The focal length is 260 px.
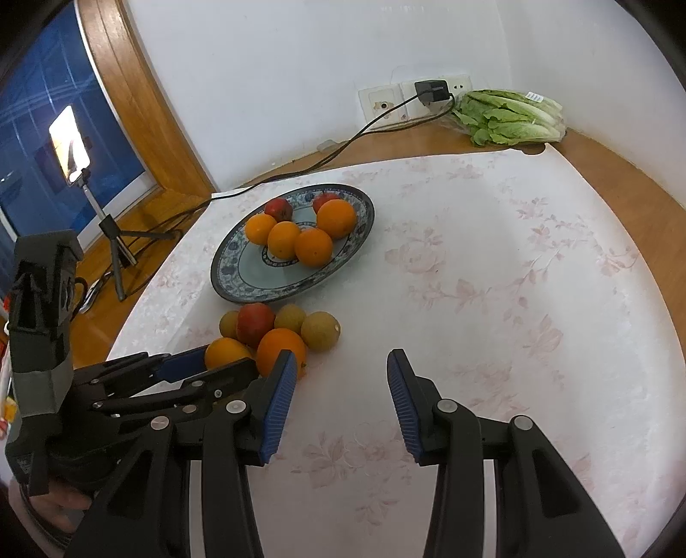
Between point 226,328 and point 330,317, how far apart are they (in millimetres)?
87

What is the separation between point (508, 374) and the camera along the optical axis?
12.7 cm

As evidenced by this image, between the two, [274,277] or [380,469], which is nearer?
[380,469]

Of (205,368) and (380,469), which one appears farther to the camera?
(205,368)

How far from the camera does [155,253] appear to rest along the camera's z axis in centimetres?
41.8

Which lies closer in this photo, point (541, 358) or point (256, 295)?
point (541, 358)

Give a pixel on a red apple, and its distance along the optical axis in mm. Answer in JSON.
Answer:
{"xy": [255, 324], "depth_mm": 174}

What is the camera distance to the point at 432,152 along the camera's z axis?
0.337 metres

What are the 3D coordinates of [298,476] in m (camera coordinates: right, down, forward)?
(-0.026, 0.109, 0.123)

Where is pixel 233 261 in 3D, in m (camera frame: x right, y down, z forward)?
(-0.119, -0.029, 0.267)

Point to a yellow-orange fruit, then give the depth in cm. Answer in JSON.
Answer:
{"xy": [225, 353], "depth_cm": 16.3}

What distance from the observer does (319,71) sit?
0.362 metres

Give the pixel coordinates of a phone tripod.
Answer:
[114, 241]

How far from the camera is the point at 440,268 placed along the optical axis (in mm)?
193

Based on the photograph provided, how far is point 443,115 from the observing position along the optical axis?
0.342 m

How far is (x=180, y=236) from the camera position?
417 mm

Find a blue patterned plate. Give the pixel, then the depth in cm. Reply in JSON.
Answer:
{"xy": [240, 283], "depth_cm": 23.9}

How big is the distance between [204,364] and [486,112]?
1.627ft

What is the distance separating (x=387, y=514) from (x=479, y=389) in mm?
86

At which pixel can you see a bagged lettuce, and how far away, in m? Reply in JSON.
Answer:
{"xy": [510, 118], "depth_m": 0.282}

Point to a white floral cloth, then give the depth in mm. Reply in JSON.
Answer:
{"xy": [493, 301], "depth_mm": 160}

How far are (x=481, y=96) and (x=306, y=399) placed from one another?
1.593 feet

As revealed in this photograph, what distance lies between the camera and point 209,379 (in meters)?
0.132
